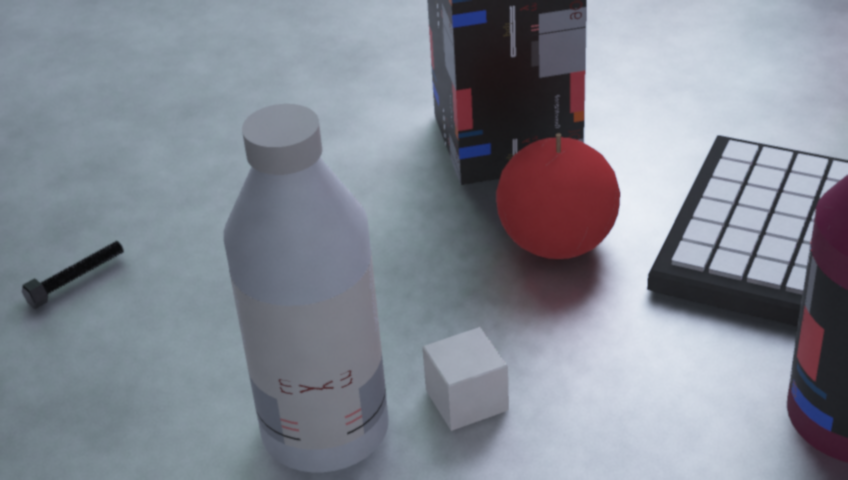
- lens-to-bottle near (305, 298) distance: 55.0 cm
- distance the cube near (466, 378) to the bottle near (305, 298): 9.9 cm
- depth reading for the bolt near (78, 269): 72.3 cm
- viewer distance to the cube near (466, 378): 61.3 cm
